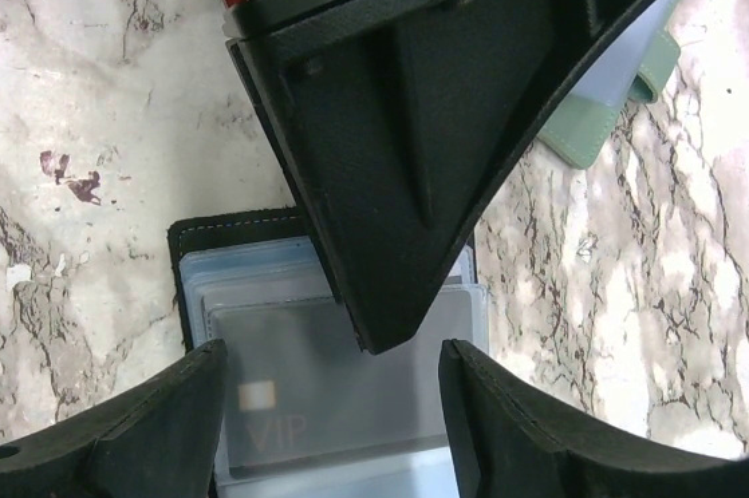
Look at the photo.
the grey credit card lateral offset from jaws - left: 0.8 centimetres
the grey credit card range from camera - 16.9 centimetres
